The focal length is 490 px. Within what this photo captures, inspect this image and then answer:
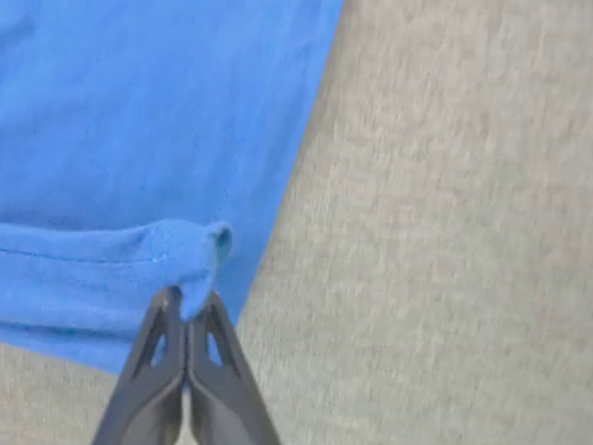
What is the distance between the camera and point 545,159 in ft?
0.53

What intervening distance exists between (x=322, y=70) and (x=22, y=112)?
0.10 m

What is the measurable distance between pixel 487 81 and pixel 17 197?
0.486 ft

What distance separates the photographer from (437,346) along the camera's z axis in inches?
6.33

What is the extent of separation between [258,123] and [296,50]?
0.078 feet

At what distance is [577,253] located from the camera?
16.2cm

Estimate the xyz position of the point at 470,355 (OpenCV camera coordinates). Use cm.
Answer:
(5.3, 4.1, 16.1)

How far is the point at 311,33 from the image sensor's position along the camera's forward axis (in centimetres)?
15.7

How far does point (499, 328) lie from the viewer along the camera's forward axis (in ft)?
0.53

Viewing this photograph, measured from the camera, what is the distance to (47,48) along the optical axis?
150mm

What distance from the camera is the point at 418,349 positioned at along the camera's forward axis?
161mm

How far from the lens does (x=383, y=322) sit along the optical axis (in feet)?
0.53

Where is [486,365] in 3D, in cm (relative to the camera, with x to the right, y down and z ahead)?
(5.8, 4.4, 16.2)

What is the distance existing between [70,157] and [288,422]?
0.372 ft

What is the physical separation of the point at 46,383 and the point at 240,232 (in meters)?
0.09

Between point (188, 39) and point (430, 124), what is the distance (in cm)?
7.7

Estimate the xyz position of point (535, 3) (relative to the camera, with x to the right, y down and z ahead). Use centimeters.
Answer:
(6.7, -6.2, 16.4)

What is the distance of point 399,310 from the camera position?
6.30 inches
